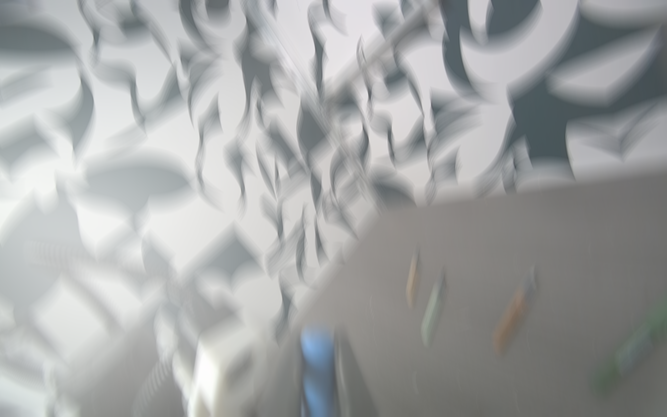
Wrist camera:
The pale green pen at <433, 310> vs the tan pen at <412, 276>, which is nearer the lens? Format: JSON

{"result": "pale green pen"}

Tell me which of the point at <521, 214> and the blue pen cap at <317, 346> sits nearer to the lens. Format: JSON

{"result": "blue pen cap at <317, 346>"}

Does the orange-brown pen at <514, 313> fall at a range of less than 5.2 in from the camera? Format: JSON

{"result": false}

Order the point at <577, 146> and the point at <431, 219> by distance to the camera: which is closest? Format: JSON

{"result": "point at <577, 146>"}

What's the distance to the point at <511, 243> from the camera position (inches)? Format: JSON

{"result_in": 16.2}

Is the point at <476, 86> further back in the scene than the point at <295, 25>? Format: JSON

{"result": false}

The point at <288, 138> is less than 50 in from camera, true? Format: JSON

{"result": true}

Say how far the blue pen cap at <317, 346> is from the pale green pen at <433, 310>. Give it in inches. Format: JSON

{"result_in": 15.7}

